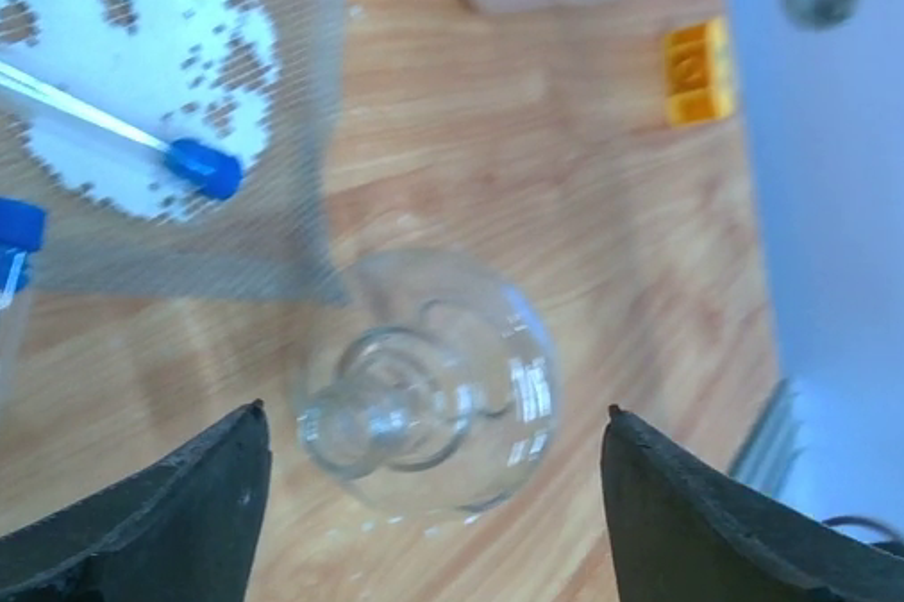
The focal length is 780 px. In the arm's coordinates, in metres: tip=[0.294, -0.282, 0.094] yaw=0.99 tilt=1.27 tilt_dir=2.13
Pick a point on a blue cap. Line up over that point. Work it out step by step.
Blue cap: pixel (4, 220)
Going straight down, the gripper lands at: (172, 430)
Offset right in the picture ≈ -0.056 m
Offset up in the picture ≈ 0.038 m
Picture right, in the arm's axes = (cos(yaw), sin(yaw)) = (cos(0.99), sin(0.99)) = (0.549, 0.836)
Picture up, in the arm's axes = (-sin(yaw), cos(yaw)) = (-0.836, 0.549)
Move = offset right · picture right + offset up · picture up = -0.056 · (0.549, 0.836) + 0.038 · (-0.836, 0.549) = (-0.063, -0.026) m
New position = tip + move = (0.294, -0.282) + (-0.063, -0.026) = (0.231, -0.308) m
Length of the move = √((-0.063)² + (-0.026)²) = 0.068 m
Lined up to begin with (within 0.02 m)? 0.068 ≥ 0.02, so no
